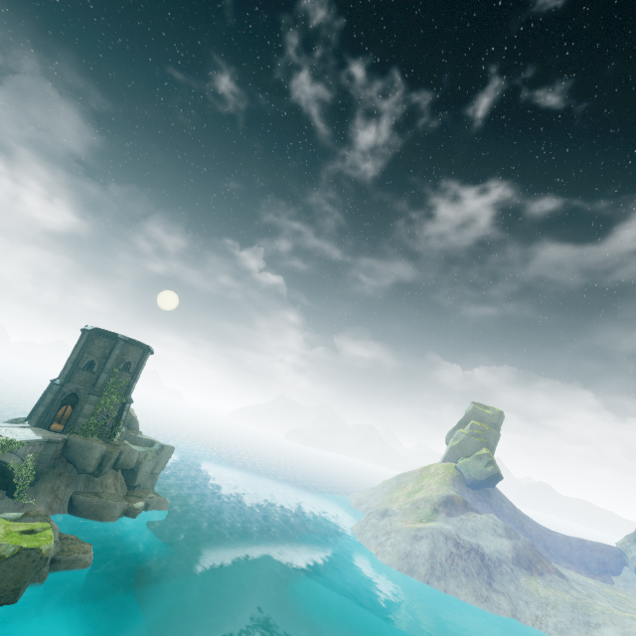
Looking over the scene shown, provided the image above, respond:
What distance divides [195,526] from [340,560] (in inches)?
1104

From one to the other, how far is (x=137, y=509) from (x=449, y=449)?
56.2 meters

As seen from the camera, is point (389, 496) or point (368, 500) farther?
point (368, 500)

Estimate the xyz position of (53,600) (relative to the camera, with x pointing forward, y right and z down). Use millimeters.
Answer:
(17125, -14262, 15225)

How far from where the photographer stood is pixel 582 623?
28.4 meters

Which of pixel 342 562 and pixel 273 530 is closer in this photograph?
pixel 342 562

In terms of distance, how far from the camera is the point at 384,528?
39969mm

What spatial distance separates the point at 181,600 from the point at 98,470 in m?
15.2

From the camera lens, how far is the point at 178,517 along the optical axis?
174 ft

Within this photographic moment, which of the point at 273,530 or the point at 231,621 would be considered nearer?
the point at 231,621

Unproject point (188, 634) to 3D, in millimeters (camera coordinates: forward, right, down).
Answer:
(25969, -10590, 25847)

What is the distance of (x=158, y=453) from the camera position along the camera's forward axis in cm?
3516

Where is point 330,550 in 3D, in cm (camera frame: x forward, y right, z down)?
(4184, 163, 3053)

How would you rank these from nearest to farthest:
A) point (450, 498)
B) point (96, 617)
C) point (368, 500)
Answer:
point (96, 617) → point (450, 498) → point (368, 500)

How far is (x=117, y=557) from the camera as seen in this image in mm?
26141

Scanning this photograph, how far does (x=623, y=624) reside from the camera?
2730 centimetres

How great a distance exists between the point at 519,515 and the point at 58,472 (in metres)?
66.4

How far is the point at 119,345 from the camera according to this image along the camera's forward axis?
3164 centimetres

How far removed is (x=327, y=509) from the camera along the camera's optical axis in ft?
202

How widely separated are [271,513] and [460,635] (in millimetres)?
45061

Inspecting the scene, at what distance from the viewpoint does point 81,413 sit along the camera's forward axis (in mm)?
28875

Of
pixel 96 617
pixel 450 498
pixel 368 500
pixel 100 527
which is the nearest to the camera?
pixel 96 617

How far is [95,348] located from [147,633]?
76.3 ft
